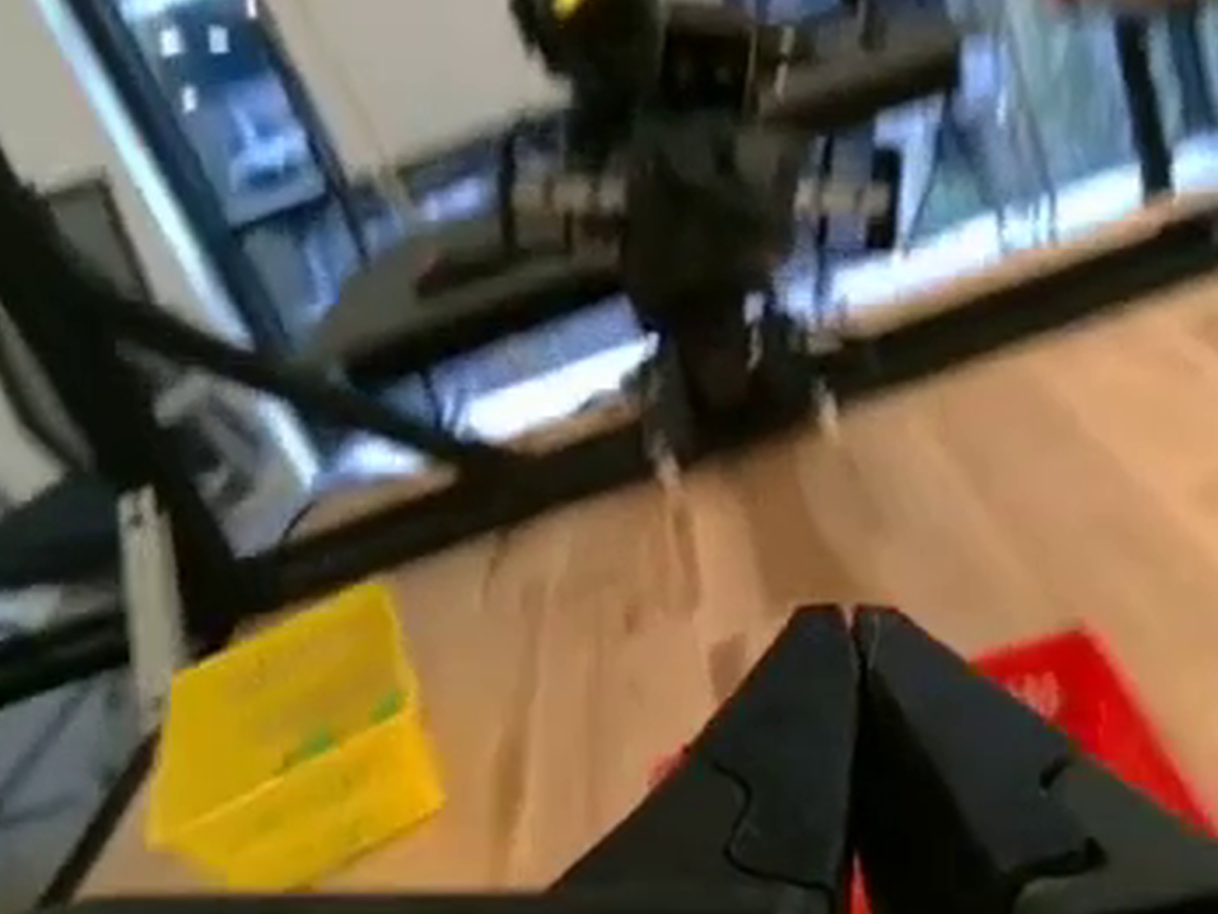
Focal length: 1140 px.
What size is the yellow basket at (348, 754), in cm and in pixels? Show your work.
Actual size: about 13.9 cm
Edge pixels: (149, 823), (413, 695)
Size in pixels = sqrt((413 - 149)^2 + (823 - 695)^2) = 293 px
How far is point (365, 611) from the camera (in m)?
0.581
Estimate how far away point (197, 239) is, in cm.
341.1
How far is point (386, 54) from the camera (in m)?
2.990
